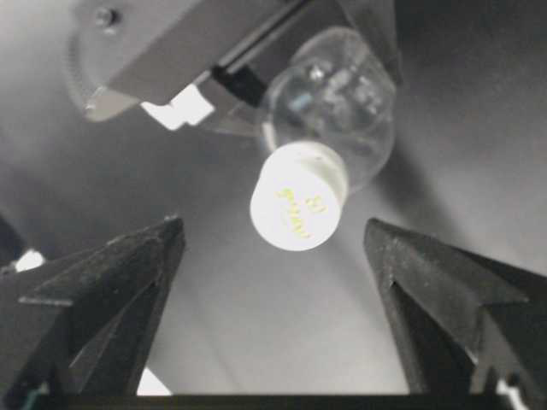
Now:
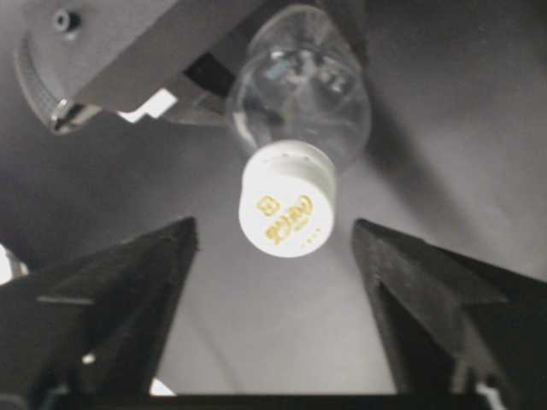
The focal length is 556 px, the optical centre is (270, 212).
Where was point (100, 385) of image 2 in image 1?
on the gripper
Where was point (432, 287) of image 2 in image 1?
on the gripper
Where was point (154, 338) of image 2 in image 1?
on the gripper
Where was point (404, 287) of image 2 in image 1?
on the gripper
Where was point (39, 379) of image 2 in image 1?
on the gripper
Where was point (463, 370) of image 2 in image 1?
on the gripper
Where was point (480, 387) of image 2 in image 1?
on the gripper
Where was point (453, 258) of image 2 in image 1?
on the gripper
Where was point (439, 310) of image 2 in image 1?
on the gripper
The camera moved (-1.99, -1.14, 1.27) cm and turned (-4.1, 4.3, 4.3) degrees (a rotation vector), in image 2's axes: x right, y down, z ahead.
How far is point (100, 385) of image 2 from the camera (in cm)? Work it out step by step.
Same point in image 1: it moves with the camera, so can't triangulate
Depth by eye ≈ 11.6 cm
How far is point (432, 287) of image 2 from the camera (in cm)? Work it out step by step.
Same point in image 1: it moves with the camera, so can't triangulate
Depth by eye ≈ 9.9 cm
